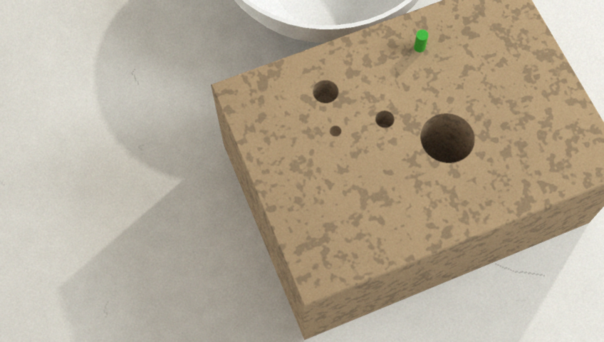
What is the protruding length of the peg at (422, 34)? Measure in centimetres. 1
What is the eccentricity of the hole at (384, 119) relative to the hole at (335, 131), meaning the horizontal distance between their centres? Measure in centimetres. 2
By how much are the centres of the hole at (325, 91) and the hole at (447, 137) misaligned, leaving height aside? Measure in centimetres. 5
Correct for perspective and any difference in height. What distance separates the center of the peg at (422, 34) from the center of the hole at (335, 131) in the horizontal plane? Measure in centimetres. 5
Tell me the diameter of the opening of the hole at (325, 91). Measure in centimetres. 1
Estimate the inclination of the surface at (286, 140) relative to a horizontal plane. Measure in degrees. 0
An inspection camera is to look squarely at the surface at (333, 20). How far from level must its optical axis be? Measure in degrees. 90
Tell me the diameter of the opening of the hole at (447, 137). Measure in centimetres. 2
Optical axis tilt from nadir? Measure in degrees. 22
